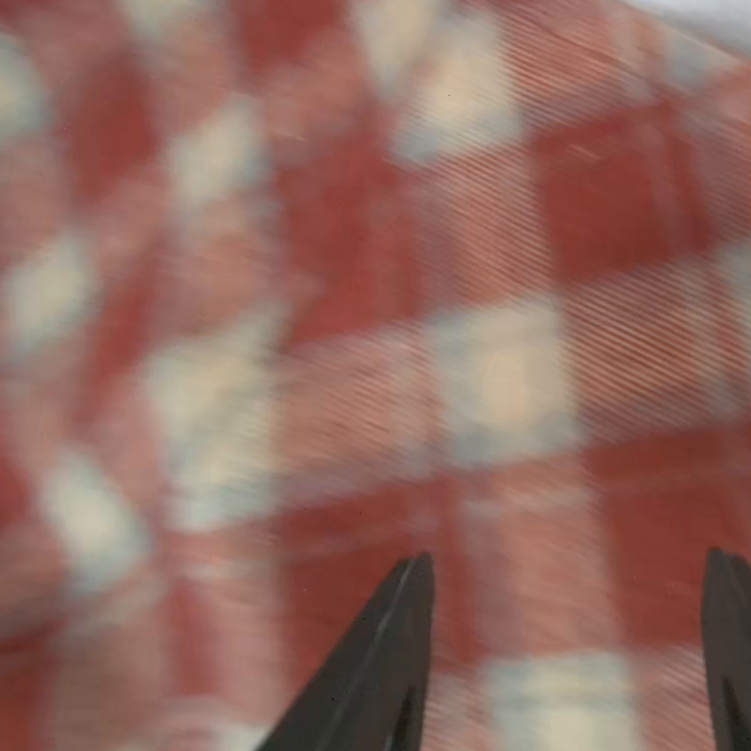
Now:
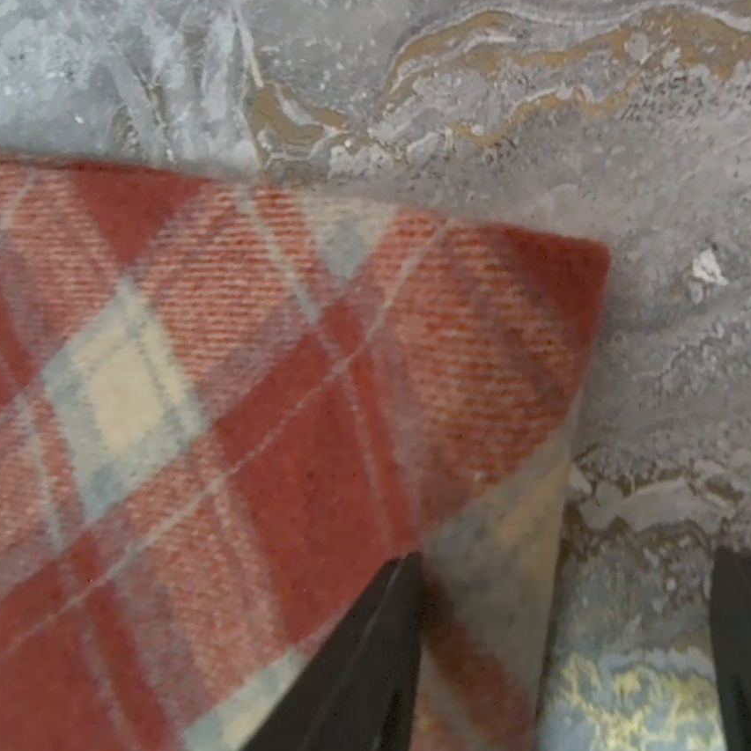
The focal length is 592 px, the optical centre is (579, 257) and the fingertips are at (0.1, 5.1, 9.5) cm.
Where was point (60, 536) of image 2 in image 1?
[726, 405]
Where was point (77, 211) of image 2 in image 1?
out of view
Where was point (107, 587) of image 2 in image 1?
out of view
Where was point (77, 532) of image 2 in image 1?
[746, 408]
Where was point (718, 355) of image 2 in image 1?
out of view
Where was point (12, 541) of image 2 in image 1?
[664, 386]
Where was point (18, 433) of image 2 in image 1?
[678, 294]
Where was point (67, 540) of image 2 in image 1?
[733, 411]
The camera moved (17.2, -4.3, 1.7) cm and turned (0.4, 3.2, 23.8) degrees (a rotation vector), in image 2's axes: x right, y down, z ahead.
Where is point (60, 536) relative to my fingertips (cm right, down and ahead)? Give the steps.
Match in image 1: (726, 405)
Lens distortion: small
Without the rotation = (726, 405) rotated by (-0.4, -3.2, -23.8) degrees = (740, 343)
Disparity in x = 740 - 60 = 680 px
Pixels from centre = 740 - 579 = 161 px
Depth = (focal length · move right - pixels from centre · move ahead) / disparity = (592 · 17.2 - 161 · 1.7) / 680 = (10182.4 - 273.7) / 680 = 9908.7 / 680 = 14.6 cm
Right of the camera ≈ -12.8 cm
Down from the camera ≈ 6.4 cm
Offset = (right, down, depth) - fingertips = (-12.8, 6.4, 14.6) - (0.1, 5.1, 9.5) = (-12.9, 1.3, 5.1) cm
Between the fingers? no
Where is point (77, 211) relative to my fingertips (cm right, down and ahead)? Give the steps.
Match in image 1: out of view, so can't triangulate
Depth by eye ≈ 15.7 cm
Right of the camera = (x - centre x) · depth / focal length = (77 - 579) · 15.7 / 592 = -13.3 cm
Down from the camera = (y - centre y) · depth / focal length = (211 - 257) · 15.7 / 592 = -1.2 cm
Offset = (right, down, depth) - fingertips = (-13.3, -1.2, 15.7) - (0.1, 5.1, 9.5) = (-13.4, -6.3, 6.2) cm
Between the fingers? no
